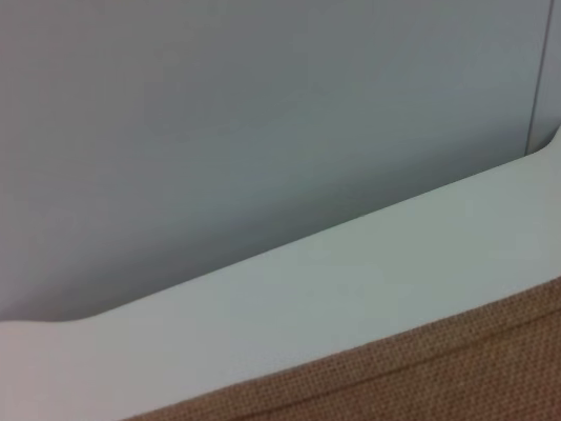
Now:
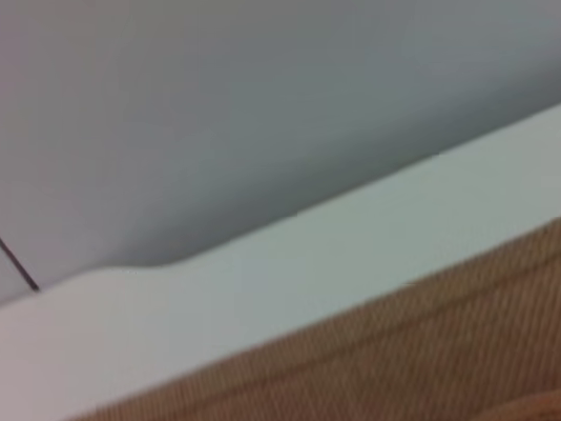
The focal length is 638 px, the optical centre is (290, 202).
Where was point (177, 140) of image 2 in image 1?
[99, 190]
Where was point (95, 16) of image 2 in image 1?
[32, 66]
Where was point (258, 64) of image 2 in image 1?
[188, 123]
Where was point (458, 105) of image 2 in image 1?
[361, 173]
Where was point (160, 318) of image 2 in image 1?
[71, 370]
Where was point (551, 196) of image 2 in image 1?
[443, 259]
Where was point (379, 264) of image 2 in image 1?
[295, 318]
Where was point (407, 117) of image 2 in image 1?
[317, 180]
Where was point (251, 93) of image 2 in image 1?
[178, 149]
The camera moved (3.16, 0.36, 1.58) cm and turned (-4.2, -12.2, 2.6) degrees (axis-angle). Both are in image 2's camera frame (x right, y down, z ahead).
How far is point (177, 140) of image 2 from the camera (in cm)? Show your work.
In image 1: (99, 190)
Lens distortion: small
With the camera's turn undone = (99, 190) rotated by (4.2, 12.2, -2.6) degrees = (238, 150)
Shift in x = 238 − 177 = 61 px
Pixels from centre = 238 − 290 = -52 px
Depth = (focal length × move right − pixels from centre × move ahead) ÷ shift = (638 × 3.16 − (-52) × 1.58) ÷ 61 = (2016.08 − (-82.16)) ÷ 61 = 2098.24 ÷ 61 = 34.4 cm
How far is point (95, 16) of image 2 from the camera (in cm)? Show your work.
In image 1: (32, 66)
Lens distortion: small
With the camera's turn undone = (32, 66) rotated by (4.2, 12.2, -2.6) degrees = (170, 34)
Shift in x = 170 − 95 = 75 px
Pixels from centre = 170 − 290 = -120 px
Depth = (focal length × move right − pixels from centre × move ahead) ÷ shift = (638 × 3.16 − (-120) × 1.58) ÷ 75 = (2016.08 − (-189.6)) ÷ 75 = 2205.68 ÷ 75 = 29.4 cm
